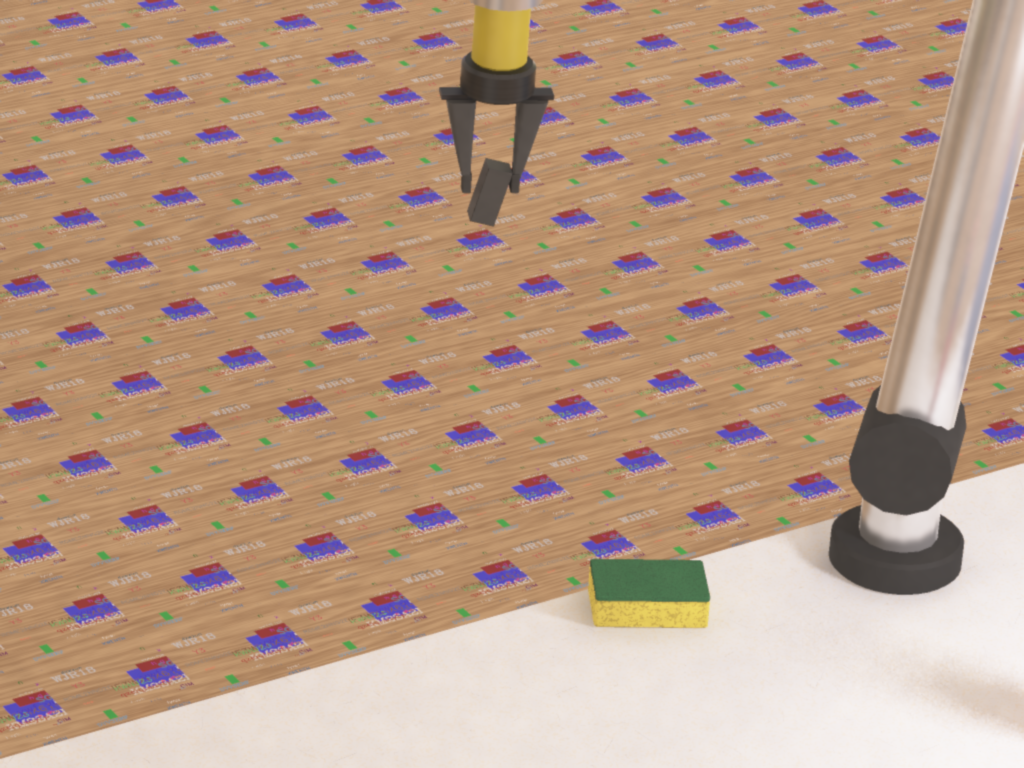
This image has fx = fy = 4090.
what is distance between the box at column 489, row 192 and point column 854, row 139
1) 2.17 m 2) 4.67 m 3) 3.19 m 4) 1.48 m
3
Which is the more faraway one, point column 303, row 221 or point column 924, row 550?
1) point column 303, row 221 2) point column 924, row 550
1
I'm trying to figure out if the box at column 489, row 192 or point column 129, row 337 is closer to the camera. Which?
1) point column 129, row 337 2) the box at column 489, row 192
2
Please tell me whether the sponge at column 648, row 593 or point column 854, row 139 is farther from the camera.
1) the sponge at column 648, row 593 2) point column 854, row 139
2
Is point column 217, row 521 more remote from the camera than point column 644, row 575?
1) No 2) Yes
2
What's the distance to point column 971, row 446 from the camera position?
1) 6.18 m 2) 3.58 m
1
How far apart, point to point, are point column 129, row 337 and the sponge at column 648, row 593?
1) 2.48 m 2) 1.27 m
1
